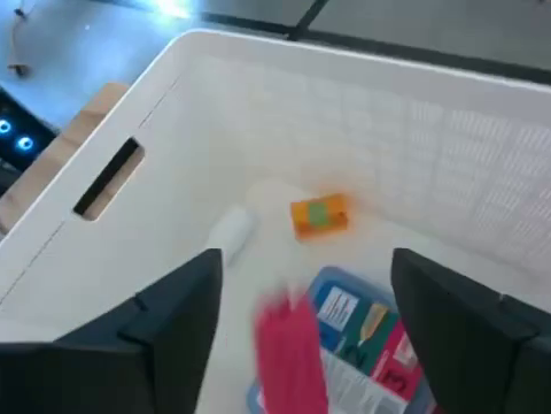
Of point 440,217 and point 459,375, the more remote from the camera is point 440,217.
The z-distance from the camera to point 537,239 is 12.1 inches.
The distance between the lens and point 393,222 is 15.9 inches.
For point 379,338 versus point 165,215, the deeper object is point 165,215.
From the lens, point 178,304 is about 2.8 inches away.
The actual distance between point 165,215 and point 393,222 is close to 9.5 inches.
